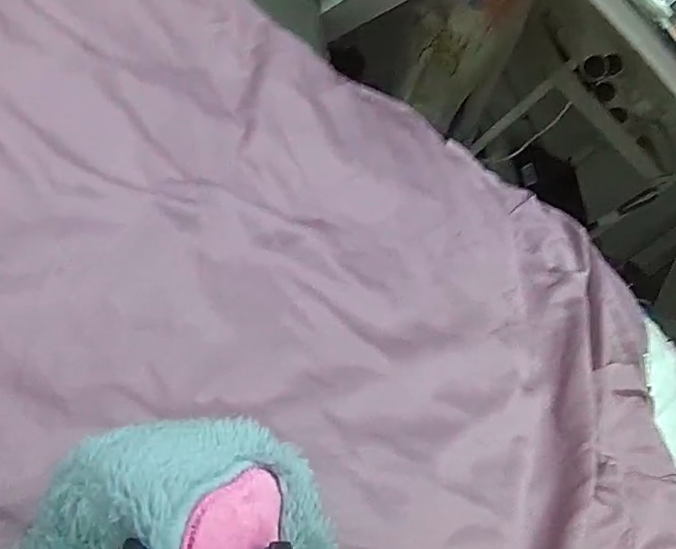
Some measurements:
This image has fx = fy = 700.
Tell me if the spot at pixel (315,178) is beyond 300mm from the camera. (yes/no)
yes
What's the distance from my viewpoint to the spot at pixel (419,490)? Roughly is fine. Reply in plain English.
The depth at the spot at pixel (419,490) is 355mm.
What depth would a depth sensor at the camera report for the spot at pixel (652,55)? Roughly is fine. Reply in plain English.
The range from the camera to the spot at pixel (652,55) is 600mm.
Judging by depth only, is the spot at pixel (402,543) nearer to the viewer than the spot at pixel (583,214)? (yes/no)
yes
